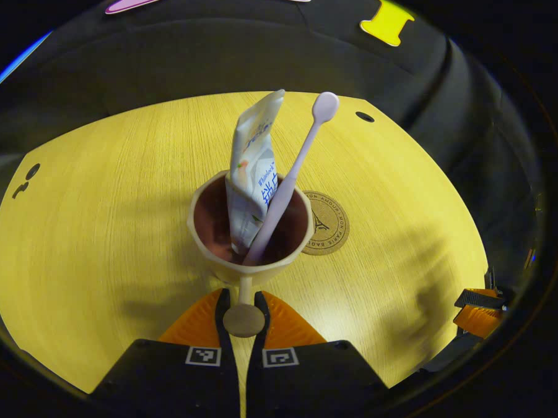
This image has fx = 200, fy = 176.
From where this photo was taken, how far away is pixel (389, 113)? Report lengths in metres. Looks like 0.591 metres.
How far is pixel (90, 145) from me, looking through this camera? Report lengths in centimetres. Maybe 24.4 centimetres.
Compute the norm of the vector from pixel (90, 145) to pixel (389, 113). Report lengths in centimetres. Straight line: 91.9 centimetres.
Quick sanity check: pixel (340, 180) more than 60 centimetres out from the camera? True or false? False.
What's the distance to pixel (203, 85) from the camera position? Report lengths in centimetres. That's 33.5 centimetres.
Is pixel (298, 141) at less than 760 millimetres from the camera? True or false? True.
